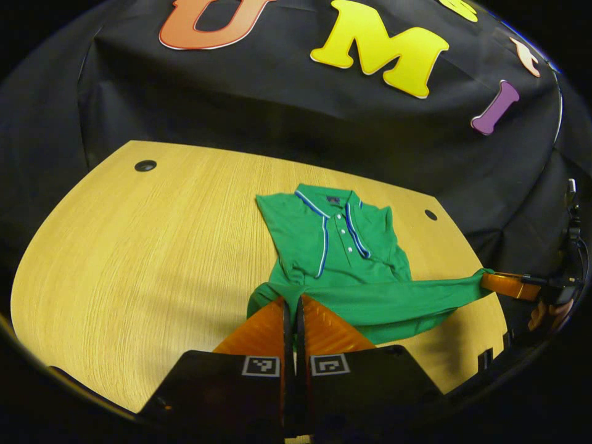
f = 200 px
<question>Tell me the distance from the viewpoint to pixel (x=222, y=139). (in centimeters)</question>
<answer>46.3</answer>
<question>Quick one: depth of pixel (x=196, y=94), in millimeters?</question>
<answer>349</answer>
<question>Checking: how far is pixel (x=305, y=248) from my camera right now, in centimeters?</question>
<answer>30.9</answer>
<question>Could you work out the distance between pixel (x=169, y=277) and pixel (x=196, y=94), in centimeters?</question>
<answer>47.5</answer>
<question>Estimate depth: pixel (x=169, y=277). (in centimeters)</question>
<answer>21.1</answer>
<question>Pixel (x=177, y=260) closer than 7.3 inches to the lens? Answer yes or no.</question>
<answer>No</answer>
